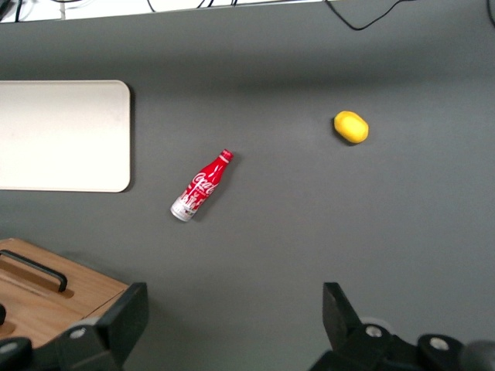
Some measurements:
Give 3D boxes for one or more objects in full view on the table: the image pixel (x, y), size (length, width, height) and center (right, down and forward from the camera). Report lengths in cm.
- yellow lemon: [353, 128]; [7.7, 5.4, 3.7]; [22.7, -13.0, 65.7] cm
- red coca-cola bottle: [206, 182]; [19.1, 5.0, 4.1]; [-9.9, 0.0, 68.7] cm

